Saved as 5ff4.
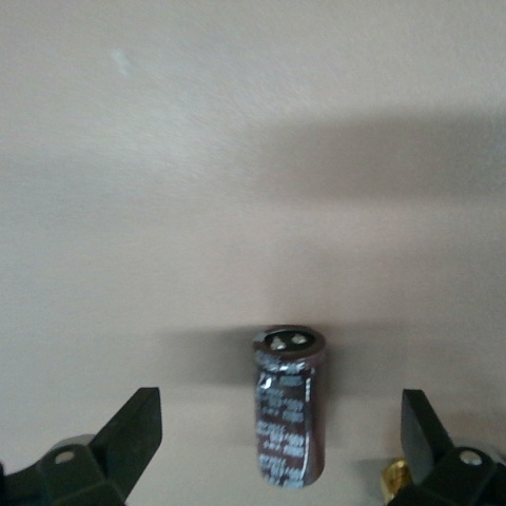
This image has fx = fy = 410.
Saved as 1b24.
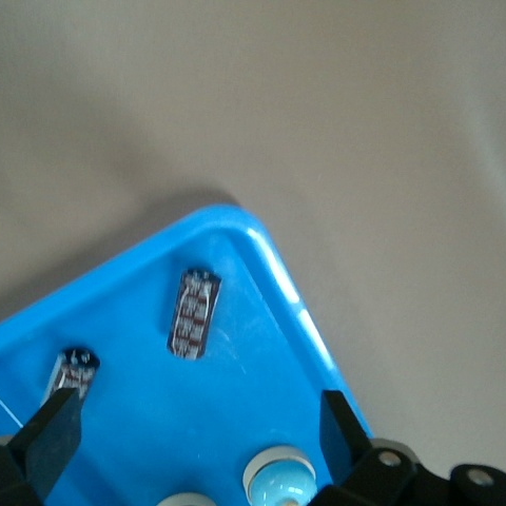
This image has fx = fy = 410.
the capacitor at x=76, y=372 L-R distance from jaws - Left: 9cm
